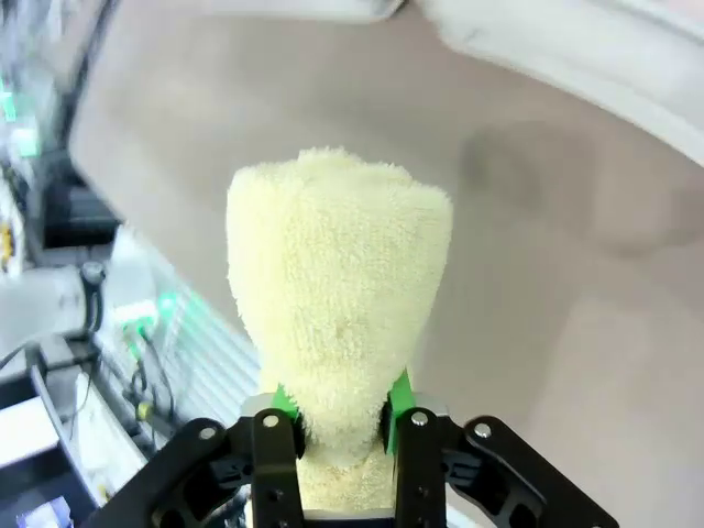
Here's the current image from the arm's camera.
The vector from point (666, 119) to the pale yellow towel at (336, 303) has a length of 0.22 metres.
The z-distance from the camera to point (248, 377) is 0.58 metres.
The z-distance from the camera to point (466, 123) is 0.25 metres.
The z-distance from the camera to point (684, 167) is 0.18 metres.
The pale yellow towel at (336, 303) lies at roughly 0.11 metres from the camera.
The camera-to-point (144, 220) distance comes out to 0.46 metres.
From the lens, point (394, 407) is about 0.11 metres away.
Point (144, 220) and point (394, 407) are 0.45 metres apart.
